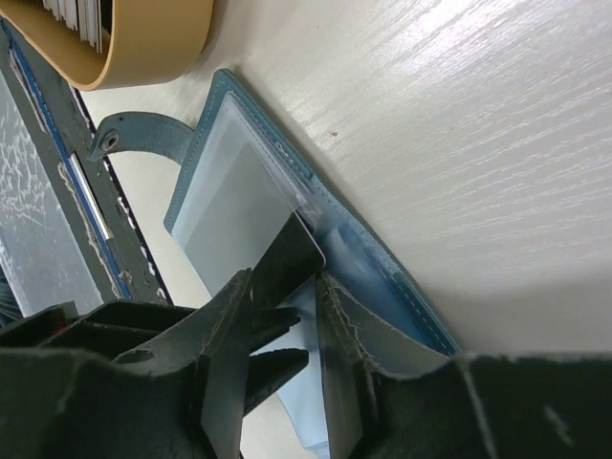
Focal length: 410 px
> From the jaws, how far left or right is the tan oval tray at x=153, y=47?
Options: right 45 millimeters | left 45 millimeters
left 45 millimeters
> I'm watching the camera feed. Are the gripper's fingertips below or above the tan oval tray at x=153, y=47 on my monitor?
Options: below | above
below
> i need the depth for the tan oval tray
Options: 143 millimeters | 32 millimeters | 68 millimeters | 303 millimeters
143 millimeters
